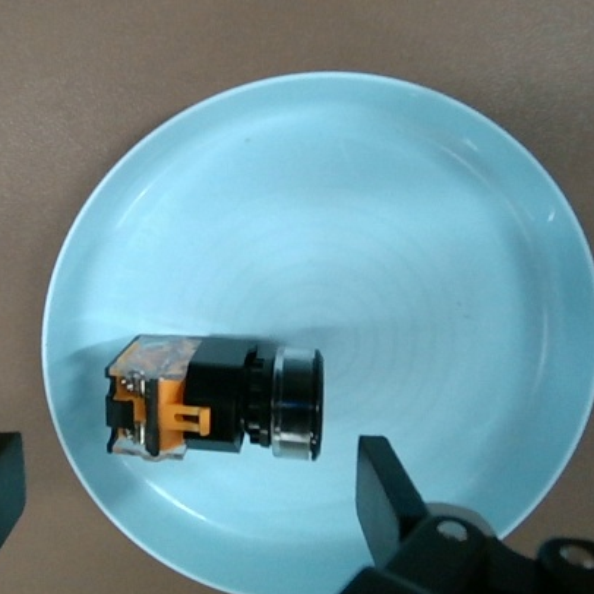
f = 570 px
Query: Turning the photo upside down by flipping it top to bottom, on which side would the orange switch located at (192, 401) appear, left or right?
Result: left
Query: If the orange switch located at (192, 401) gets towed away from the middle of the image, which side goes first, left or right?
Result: left
